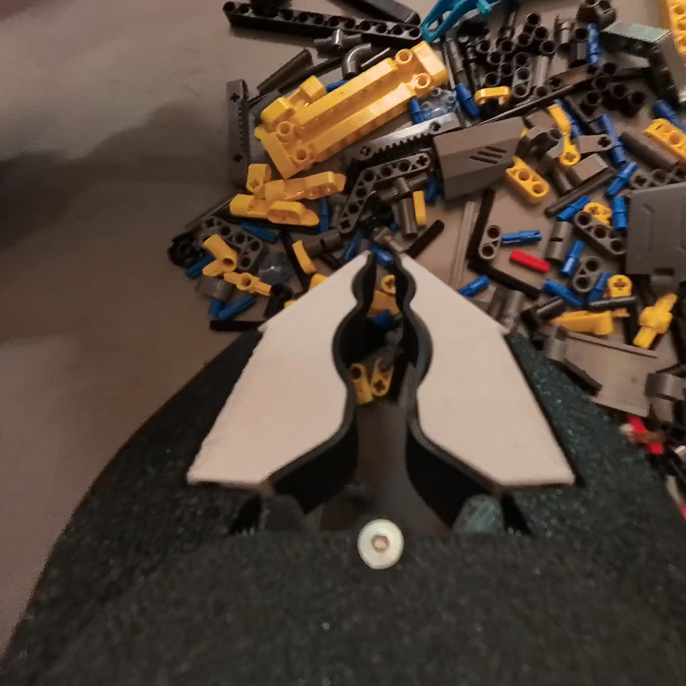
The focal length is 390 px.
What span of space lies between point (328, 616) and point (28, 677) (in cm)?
3.4

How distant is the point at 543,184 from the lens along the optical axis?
145mm

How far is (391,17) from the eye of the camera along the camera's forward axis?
168 mm

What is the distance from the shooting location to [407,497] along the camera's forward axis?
0.511ft

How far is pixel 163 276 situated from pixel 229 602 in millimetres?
164

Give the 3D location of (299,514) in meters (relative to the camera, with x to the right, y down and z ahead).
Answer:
(-0.006, 0.025, 0.063)

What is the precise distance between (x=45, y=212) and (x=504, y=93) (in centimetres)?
22.7

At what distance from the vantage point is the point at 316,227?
0.566 ft

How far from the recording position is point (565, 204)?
0.145 m

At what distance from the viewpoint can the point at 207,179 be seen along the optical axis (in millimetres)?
189

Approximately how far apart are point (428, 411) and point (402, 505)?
93 millimetres

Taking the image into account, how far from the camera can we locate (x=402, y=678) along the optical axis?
0.149 ft

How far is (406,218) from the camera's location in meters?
0.158

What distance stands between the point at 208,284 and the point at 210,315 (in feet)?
0.044

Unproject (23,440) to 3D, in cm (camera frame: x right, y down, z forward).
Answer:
(-13.6, 4.0, 19.5)

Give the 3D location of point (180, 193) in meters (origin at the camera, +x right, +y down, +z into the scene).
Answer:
(-0.077, -0.073, 0.191)

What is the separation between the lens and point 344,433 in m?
0.074
